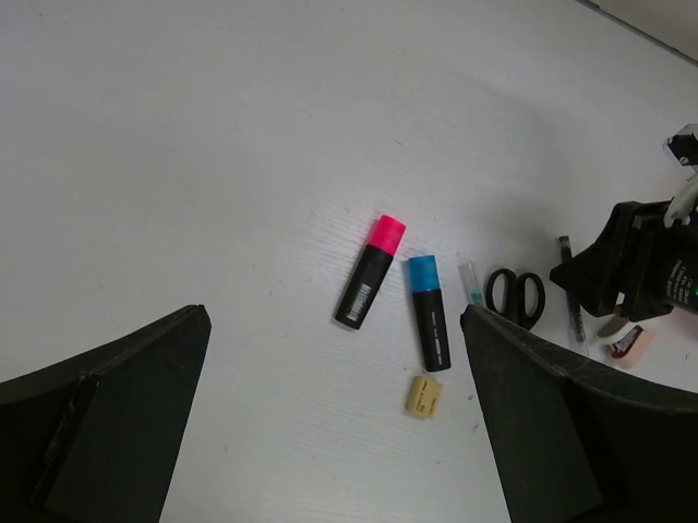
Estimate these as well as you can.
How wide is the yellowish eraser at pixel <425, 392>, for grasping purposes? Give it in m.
About 0.026 m

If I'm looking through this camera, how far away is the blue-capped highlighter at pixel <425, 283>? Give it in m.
About 0.382 m

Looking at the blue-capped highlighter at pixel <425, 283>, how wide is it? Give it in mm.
About 26 mm

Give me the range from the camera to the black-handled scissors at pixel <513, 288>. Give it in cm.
About 41.6 cm

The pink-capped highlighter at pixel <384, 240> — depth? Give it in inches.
About 14.9 in

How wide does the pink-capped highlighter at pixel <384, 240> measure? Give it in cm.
About 2.5 cm

